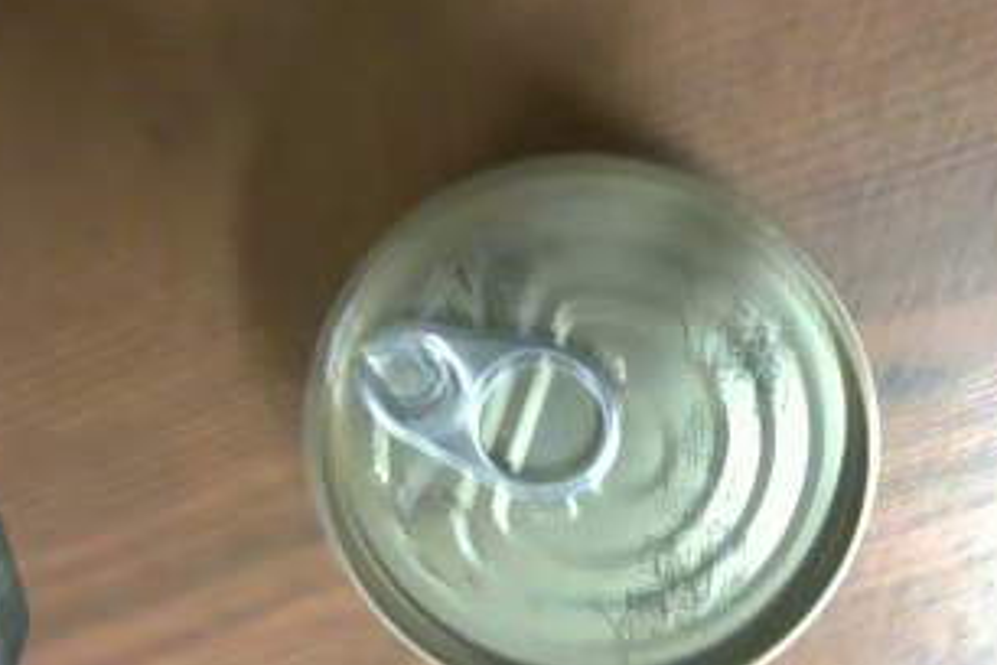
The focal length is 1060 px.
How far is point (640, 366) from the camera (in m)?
0.145
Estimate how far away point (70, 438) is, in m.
0.185
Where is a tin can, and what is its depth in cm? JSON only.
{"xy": [594, 425], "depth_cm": 14.7}
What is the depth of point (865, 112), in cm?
17.2
